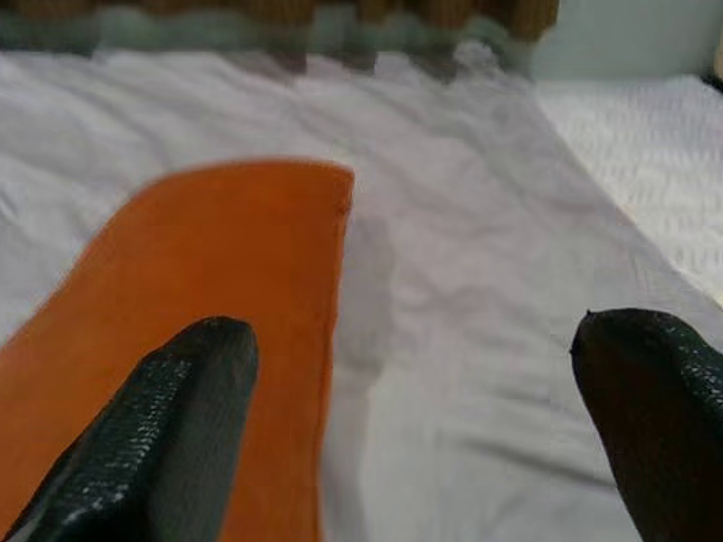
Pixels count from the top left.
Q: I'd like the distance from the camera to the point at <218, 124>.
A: 79.9 centimetres
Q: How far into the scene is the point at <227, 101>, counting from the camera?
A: 85.6 centimetres
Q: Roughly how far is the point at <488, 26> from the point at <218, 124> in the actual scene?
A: 52.4 centimetres
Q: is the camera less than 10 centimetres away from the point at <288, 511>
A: no
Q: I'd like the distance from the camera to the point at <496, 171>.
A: 72.0 centimetres
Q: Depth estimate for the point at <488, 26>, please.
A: 98.5 centimetres
